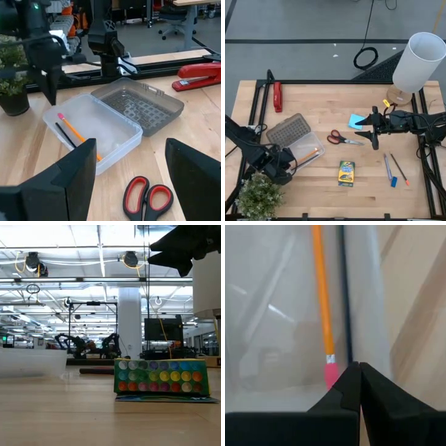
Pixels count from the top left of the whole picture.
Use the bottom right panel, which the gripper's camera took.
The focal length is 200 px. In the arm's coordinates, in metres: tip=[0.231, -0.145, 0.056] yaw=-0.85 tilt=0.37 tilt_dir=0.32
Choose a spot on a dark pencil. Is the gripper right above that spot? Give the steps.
Dark pencil: pixel (345, 292)
Going straight down, the gripper lands at: (343, 359)
Error right in the image ~ 0.002 m
Error up in the image ~ 0.057 m
Image right, in the arm's axes = (cos(yaw), sin(yaw)) = (cos(-0.85), sin(-0.85)) = (0.660, -0.751)
Image up, in the arm's axes = (-sin(yaw), cos(yaw)) = (0.751, 0.660)
Move = error right * image right + error up * image up = 0.002 * (0.660, -0.751) + 0.057 * (0.751, 0.660) = (0.044, 0.036) m
Target = tip + move = (0.231, -0.145) + (0.044, 0.036) = (0.275, -0.109) m
Distance to move = sqrt(0.044**2 + 0.036**2) = 0.057 m
Lined up (within 0.02 m)? 0.057 >= 0.02, so no
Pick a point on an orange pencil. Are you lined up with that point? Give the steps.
Orange pencil: pixel (322, 305)
Going straight down, the gripper lands at: (343, 359)
Error right in the image ~ -0.018 m
Error up in the image ~ 0.045 m
Image right, in the arm's axes = (cos(yaw), sin(yaw)) = (cos(-0.85), sin(-0.85)) = (0.660, -0.751)
Image up, in the arm's axes = (-sin(yaw), cos(yaw)) = (0.751, 0.660)
Move = error right * image right + error up * image up = -0.018 * (0.660, -0.751) + 0.045 * (0.751, 0.660) = (0.022, 0.043) m
Target = tip + move = (0.231, -0.145) + (0.022, 0.043) = (0.253, -0.102) m
Distance to move = sqrt(0.022**2 + 0.043**2) = 0.048 m
Lined up (within 0.02 m)? 0.048 >= 0.02, so no
